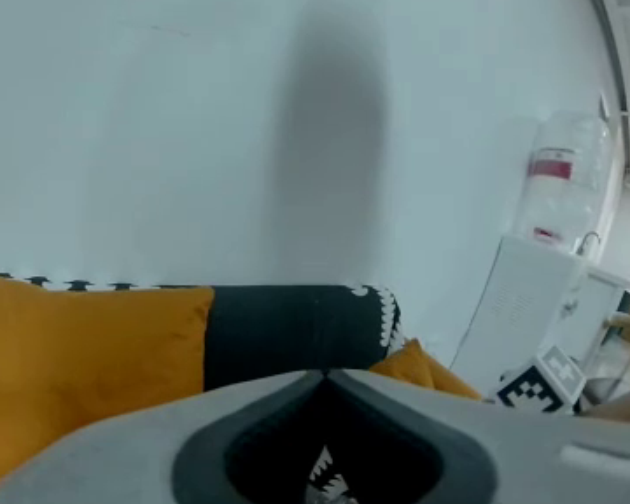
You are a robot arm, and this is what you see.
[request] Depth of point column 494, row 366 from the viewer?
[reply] 812 millimeters
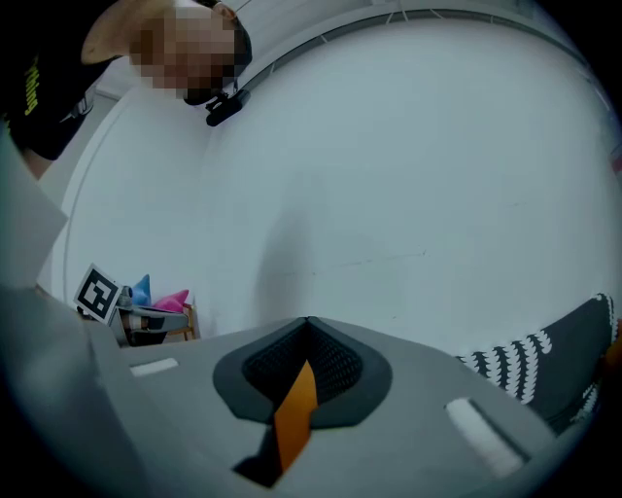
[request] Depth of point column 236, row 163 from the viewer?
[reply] 811 millimeters
